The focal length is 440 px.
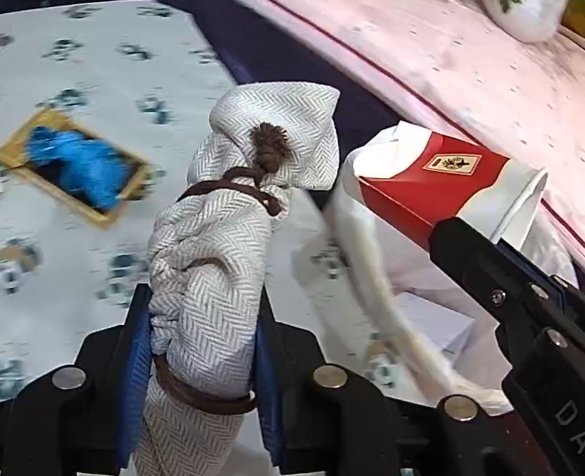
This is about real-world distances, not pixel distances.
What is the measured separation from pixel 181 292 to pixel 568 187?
17.72 inches

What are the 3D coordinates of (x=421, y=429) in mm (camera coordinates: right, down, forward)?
(26, 37, 76)

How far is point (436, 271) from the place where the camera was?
49.8cm

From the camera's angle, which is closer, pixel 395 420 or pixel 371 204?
pixel 395 420

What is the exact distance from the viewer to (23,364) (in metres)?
0.189

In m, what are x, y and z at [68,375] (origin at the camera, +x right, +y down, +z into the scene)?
(-0.041, 0.027, 0.073)

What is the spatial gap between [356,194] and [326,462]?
13.0 cm

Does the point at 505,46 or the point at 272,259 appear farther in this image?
the point at 505,46

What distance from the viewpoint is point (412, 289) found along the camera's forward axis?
532 mm

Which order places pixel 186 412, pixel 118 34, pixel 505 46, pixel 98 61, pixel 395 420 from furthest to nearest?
pixel 505 46 → pixel 118 34 → pixel 98 61 → pixel 186 412 → pixel 395 420

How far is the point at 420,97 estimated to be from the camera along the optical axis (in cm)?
40.4

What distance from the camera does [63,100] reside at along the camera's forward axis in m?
0.286

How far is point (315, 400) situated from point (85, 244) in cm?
20.4

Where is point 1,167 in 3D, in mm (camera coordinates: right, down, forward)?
(-189, -43, 239)

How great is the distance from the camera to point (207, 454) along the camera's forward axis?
0.110 m

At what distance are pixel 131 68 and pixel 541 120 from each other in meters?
0.482

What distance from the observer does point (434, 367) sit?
0.261 metres

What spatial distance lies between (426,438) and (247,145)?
91mm

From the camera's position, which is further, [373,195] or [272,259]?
[272,259]

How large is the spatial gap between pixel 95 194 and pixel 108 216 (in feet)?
0.072

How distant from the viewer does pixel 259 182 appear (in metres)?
0.125

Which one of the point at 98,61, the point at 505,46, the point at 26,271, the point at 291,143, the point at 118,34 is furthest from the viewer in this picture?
the point at 505,46

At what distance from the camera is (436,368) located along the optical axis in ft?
0.854
